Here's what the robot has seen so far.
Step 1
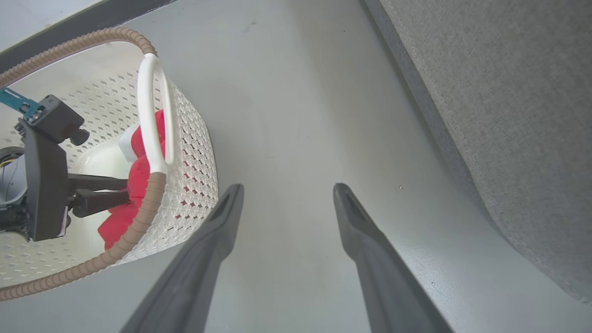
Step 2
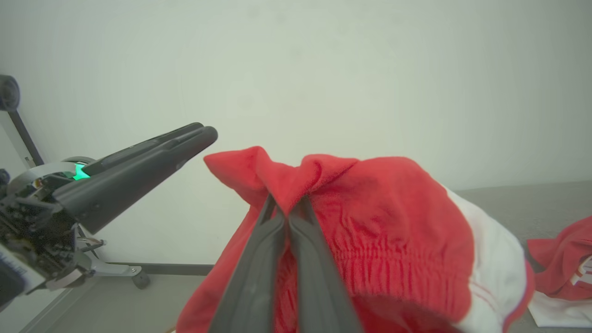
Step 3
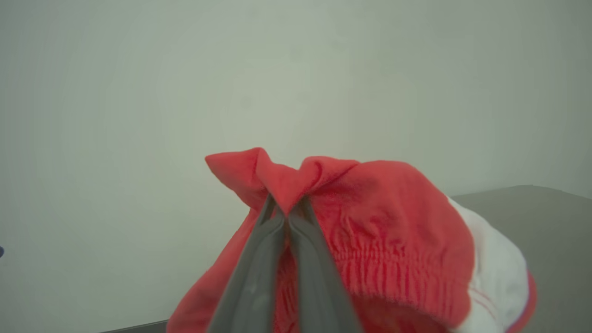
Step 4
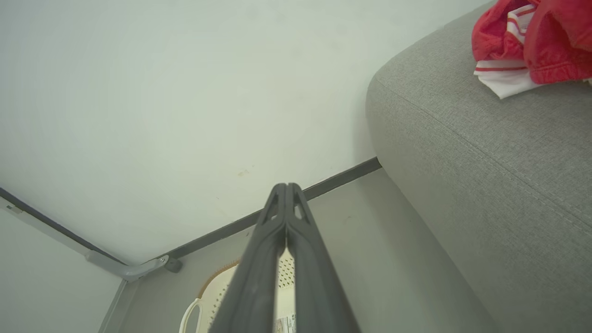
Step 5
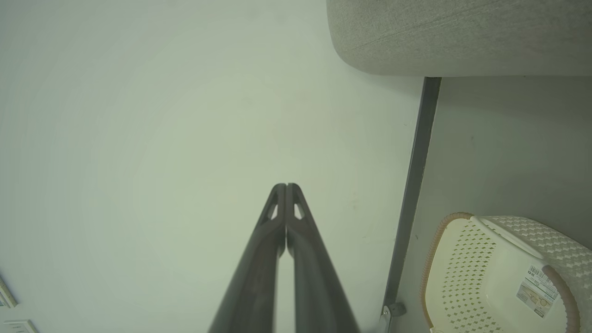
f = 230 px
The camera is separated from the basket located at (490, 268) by 49 cm.
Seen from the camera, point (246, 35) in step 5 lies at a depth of 46 cm.
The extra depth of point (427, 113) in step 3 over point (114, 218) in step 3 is 8 cm.
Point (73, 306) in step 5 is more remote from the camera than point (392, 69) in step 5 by 31 cm.
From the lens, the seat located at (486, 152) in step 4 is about 22 cm away.
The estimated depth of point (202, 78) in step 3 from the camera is 45 cm.
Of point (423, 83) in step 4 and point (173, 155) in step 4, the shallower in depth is point (423, 83) in step 4.
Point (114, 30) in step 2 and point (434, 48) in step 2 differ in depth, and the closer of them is point (434, 48) in step 2.
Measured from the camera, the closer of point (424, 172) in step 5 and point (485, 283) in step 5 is point (485, 283) in step 5.
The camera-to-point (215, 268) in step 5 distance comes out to 72 cm.
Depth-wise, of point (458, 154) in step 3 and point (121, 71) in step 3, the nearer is point (121, 71) in step 3.
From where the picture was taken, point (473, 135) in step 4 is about 23 cm away.
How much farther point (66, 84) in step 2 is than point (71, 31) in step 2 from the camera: 8 cm.
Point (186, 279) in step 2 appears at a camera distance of 82 cm.
